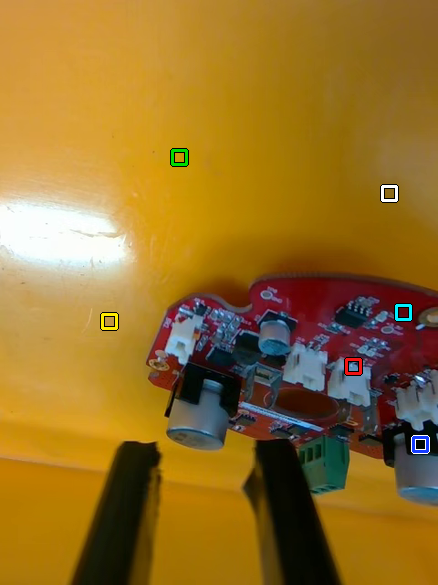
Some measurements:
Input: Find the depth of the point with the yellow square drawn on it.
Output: 3.9 in
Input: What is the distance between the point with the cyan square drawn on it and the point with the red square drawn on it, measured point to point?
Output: 0.8 in
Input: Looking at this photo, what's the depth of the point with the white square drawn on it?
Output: 2.7 in
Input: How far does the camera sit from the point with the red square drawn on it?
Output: 3.2 in
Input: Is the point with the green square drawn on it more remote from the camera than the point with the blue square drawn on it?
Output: No
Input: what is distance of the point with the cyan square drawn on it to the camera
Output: 2.7 in
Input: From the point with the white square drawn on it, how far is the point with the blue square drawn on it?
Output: 2.6 in
